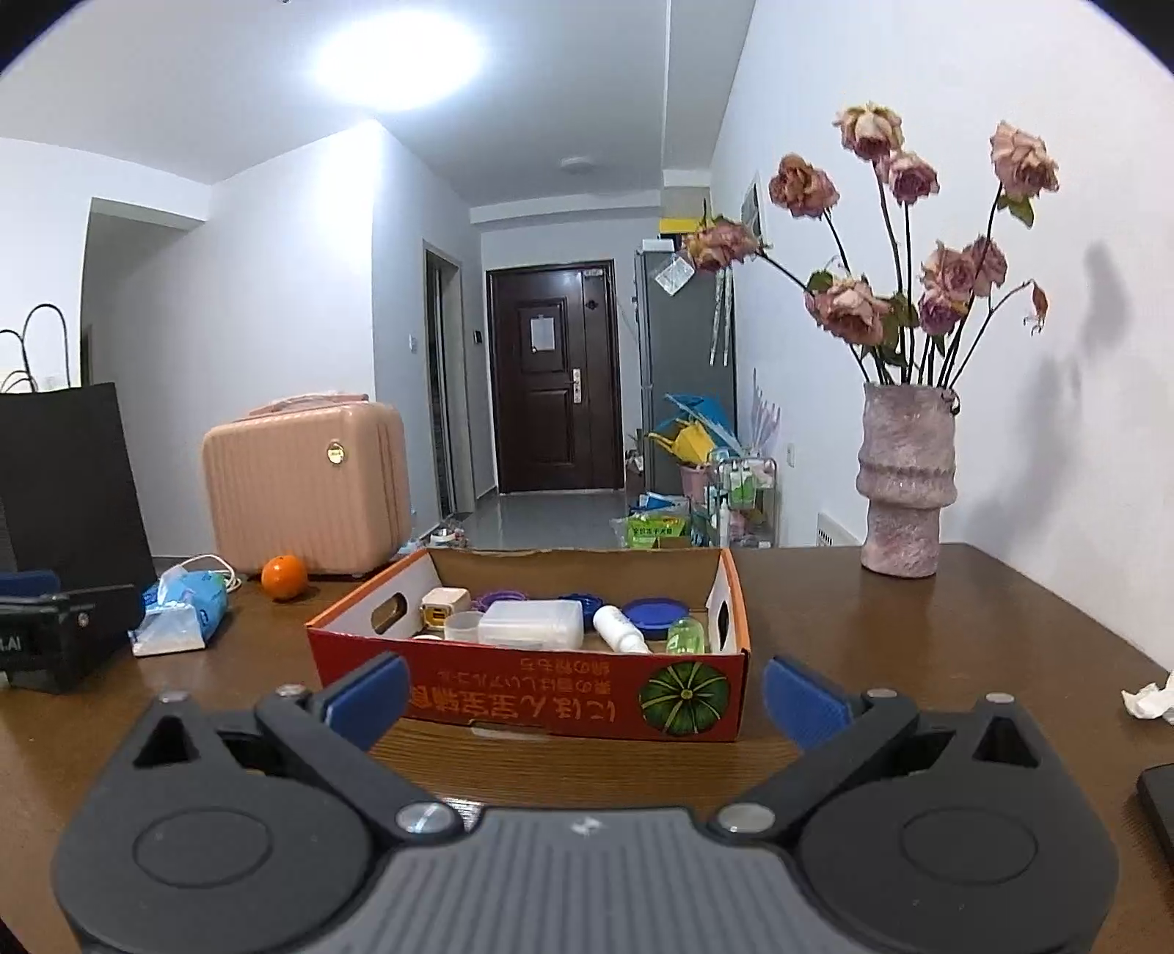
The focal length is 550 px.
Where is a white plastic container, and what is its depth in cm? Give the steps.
Position in the image: (536, 624)
Edge pixels: (479, 625), (582, 625)
Apparent size = 582 - 479 = 103 px
Physical size ~ 8.8 cm
Distance = focal length * physical size / apparent size = 550 * 8.8 / 103 = 47.0 cm
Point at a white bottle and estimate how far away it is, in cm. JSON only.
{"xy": [617, 630], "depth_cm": 46.5}
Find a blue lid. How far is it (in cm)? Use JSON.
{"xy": [654, 614], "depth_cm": 51.5}
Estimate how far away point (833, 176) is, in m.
1.119
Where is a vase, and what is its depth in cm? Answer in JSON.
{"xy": [907, 452], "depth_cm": 55.5}
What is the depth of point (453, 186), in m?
3.611
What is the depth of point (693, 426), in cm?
276.2
